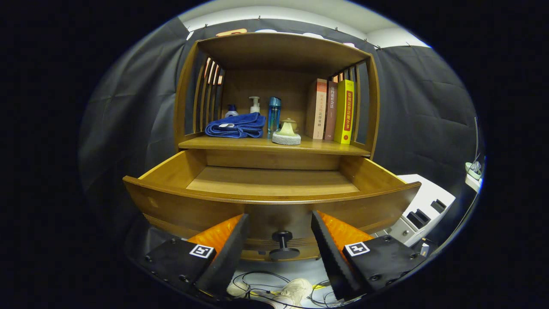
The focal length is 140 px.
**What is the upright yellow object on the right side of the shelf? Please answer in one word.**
Book

**Which of the blue bottle at (273, 113) and the spot at (326, 147) is the camera farther from? Answer in a sentence.**
In this photo, of the blue bottle at (273, 113) and the spot at (326, 147), the more distant one is the blue bottle.

**Estimate depth: the folded blue towel at (236, 125). Report lengths in millimetres. Answer in a sentence.**
The folded blue towel at (236, 125) is at a depth of 426 mm.

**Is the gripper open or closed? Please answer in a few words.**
It is open.

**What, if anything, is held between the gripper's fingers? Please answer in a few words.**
Nothing is being held.

